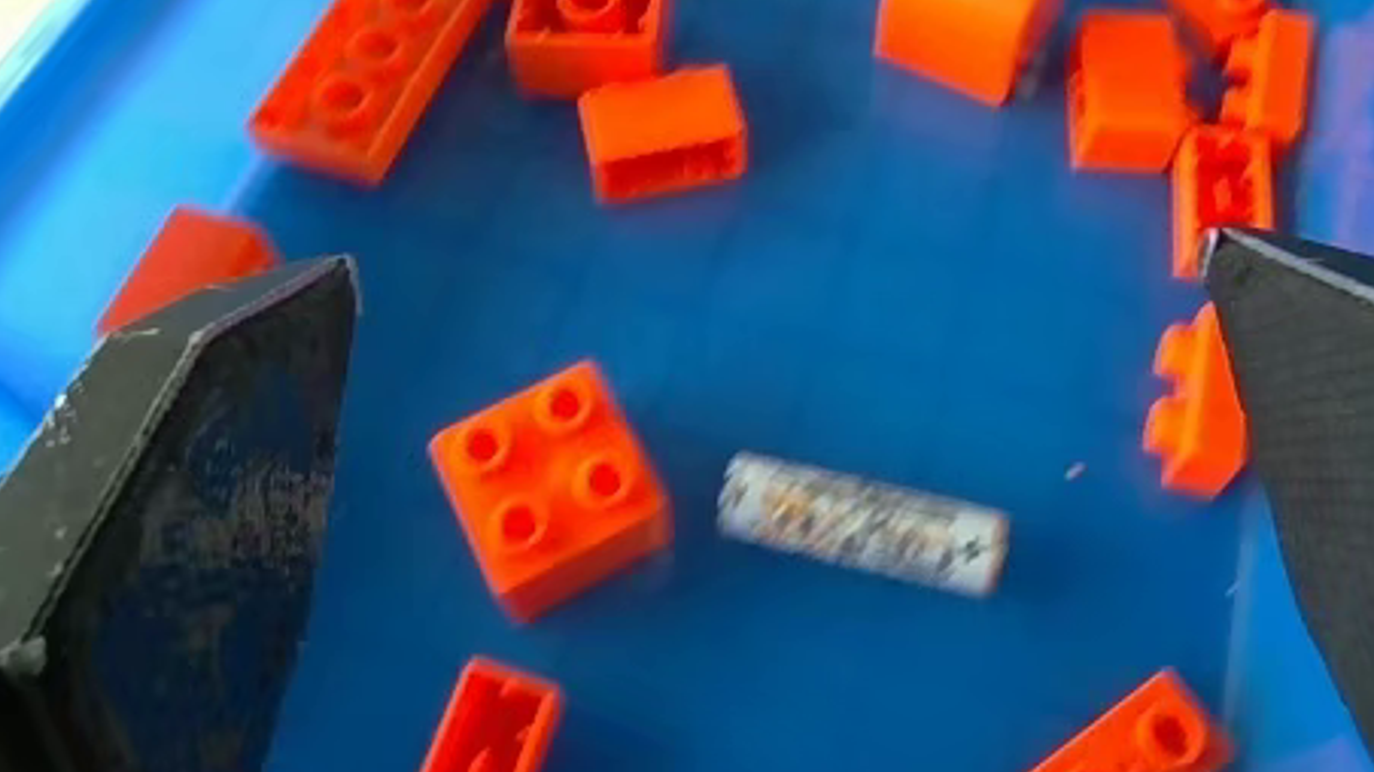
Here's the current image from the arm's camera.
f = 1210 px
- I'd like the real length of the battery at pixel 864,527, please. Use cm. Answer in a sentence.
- The object referred to as the battery at pixel 864,527 is roughly 4.5 cm long.
